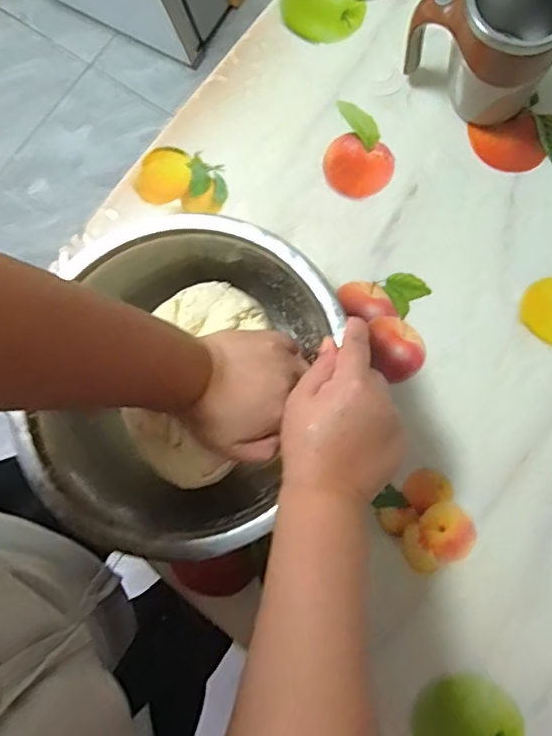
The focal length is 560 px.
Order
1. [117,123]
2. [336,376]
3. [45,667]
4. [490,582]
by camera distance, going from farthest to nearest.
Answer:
[117,123]
[490,582]
[336,376]
[45,667]

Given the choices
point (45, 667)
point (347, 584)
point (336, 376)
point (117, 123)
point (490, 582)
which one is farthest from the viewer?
point (117, 123)

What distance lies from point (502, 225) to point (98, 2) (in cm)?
167.1

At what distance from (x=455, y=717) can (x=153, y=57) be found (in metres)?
1.563

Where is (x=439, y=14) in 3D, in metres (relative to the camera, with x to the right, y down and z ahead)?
(0.139, -0.301, 0.433)

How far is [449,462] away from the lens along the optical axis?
501 millimetres

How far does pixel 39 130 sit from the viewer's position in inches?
57.13

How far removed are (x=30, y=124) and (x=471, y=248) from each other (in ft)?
4.373

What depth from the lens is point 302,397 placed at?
1.277 ft

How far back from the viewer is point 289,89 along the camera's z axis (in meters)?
0.559

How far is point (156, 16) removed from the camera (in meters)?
1.687

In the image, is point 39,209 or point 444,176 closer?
point 444,176

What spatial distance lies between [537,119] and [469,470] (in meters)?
0.359

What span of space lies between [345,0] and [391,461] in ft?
1.602

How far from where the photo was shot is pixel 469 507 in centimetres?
49.1

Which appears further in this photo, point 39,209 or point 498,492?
point 39,209

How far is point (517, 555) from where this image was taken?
483 millimetres

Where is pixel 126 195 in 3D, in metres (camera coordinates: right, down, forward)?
(-0.144, -0.172, 0.563)

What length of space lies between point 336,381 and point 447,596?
9.69 inches

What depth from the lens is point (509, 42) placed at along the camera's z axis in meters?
0.404

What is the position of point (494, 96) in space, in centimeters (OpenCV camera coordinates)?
(21.3, -26.5, 49.7)

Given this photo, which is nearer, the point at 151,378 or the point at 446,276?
the point at 151,378

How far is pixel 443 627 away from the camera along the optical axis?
1.608ft
